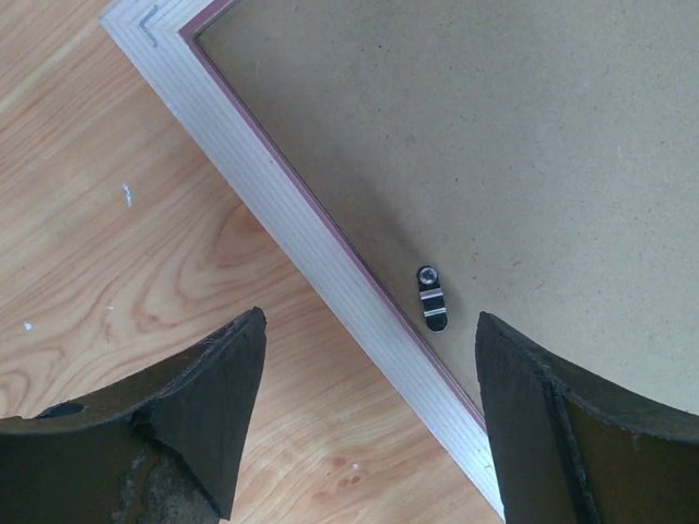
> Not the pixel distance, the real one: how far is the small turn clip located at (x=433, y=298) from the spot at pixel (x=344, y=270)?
3.2 centimetres
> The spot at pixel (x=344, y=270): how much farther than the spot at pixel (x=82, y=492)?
10.5 centimetres
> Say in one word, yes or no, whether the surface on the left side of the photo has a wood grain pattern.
Yes
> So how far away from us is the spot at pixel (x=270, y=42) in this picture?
14.6 centimetres
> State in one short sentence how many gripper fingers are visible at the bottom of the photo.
There are two gripper fingers visible.
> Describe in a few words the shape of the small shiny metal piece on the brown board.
Narrow strip with rounded ends
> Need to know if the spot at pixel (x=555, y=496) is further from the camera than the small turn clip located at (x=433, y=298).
No
